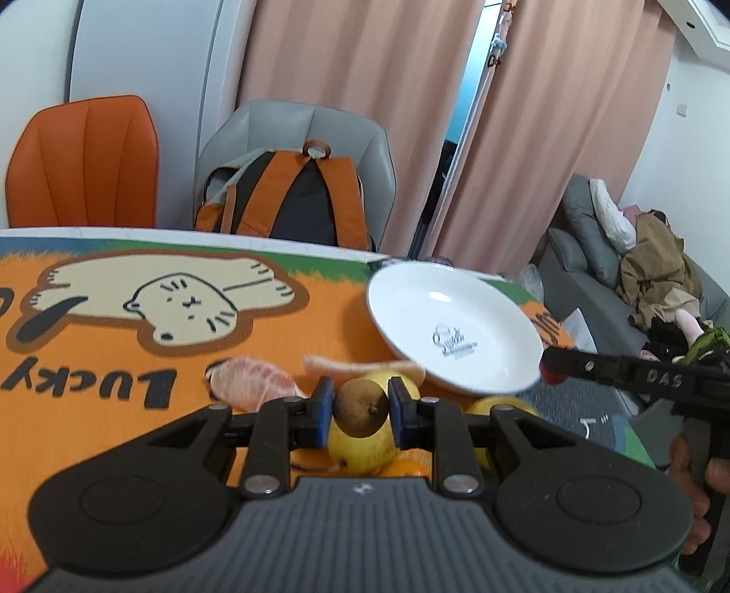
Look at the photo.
which farther the orange located at (406, 468) vs the table located at (192, 236):
The table.
distance camera to the printed mat located at (105, 365):
22.6 centimetres.
point (496, 41) depth (from camera):
108.6 centimetres.
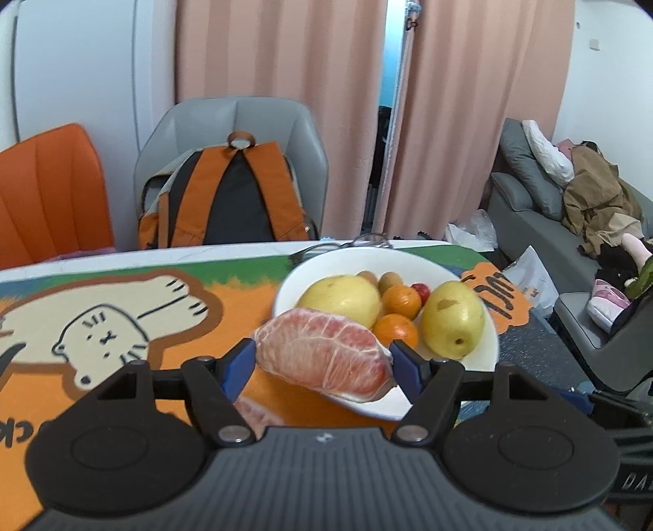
which farther the orange backpack located at (232, 196) vs the colourful cartoon mat located at (122, 318):
The orange backpack.
distance camera to the white plate located at (485, 355):
23.5 centimetres.
point (385, 231) depth (from camera):
175.8 centimetres.
